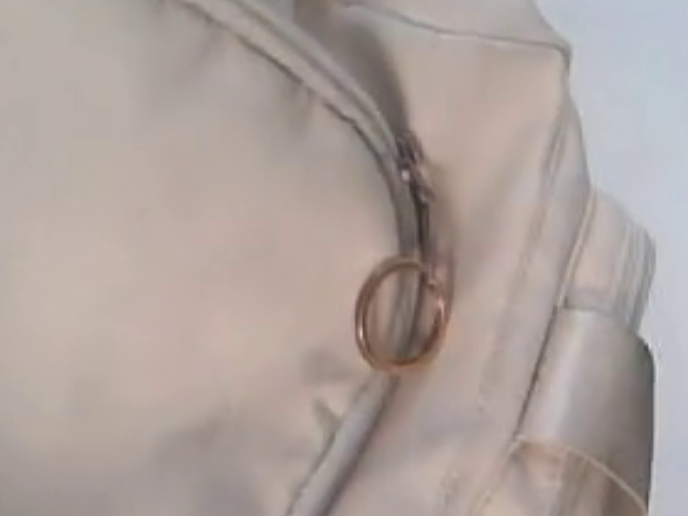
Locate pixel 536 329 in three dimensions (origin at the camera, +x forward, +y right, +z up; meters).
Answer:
(0.307, 0.049, -0.018)

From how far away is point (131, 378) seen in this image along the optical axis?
12.46 inches

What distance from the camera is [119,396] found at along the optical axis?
0.316m

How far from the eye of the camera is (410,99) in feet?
1.052

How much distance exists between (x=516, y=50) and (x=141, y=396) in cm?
13.4

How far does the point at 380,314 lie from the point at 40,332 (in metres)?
0.086

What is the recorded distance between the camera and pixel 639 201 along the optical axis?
1.619 ft

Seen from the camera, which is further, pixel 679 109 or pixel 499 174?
pixel 679 109

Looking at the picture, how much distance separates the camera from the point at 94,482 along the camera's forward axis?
31.4cm

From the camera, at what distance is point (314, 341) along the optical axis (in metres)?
0.319

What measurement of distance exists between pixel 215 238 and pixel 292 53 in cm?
5.1

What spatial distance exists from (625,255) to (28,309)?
15.5 cm

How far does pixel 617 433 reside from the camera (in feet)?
0.976

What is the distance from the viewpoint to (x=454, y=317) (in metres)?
0.314

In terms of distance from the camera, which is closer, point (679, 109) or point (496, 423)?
point (496, 423)

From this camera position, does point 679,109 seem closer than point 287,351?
No

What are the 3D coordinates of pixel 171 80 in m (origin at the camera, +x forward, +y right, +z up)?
(0.309, -0.043, 0.044)

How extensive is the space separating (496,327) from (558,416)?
2.8cm

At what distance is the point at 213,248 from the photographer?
1.037ft

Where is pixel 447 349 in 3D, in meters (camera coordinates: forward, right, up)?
(0.313, 0.027, -0.024)
